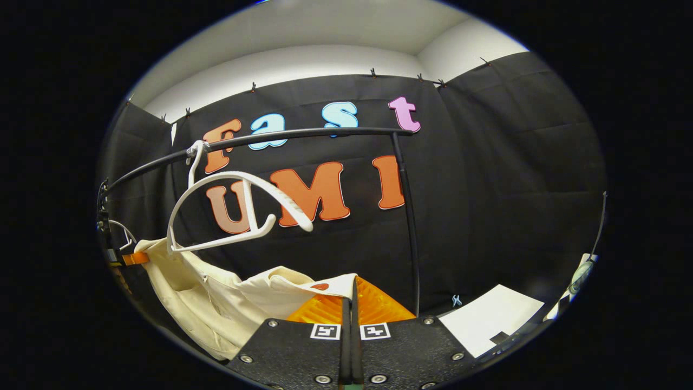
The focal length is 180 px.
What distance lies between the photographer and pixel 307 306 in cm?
9.1

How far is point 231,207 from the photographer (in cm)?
83.4

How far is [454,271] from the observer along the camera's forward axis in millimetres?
1018

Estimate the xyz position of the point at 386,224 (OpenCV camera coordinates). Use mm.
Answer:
(220, 161, 942)

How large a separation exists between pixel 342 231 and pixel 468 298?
4.435ft

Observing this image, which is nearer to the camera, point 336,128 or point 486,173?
point 336,128

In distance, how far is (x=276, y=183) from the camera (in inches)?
33.20

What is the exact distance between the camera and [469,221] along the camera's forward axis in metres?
1.006

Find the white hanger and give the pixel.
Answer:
(233, 208)

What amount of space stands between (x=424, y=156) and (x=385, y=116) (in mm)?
364

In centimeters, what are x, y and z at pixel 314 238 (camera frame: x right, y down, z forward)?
(-17.8, 23.7, 89.6)

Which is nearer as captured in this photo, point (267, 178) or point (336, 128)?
point (336, 128)

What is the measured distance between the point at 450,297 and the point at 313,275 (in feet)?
3.815

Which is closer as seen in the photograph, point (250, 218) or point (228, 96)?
point (250, 218)

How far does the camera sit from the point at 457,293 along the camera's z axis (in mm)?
1059

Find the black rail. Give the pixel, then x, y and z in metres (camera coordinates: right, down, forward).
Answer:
(303,133), at (-0.082, -0.138, 0.289)

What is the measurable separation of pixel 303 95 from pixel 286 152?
1.474ft

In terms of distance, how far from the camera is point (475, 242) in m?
0.952

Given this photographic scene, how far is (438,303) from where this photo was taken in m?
1.033
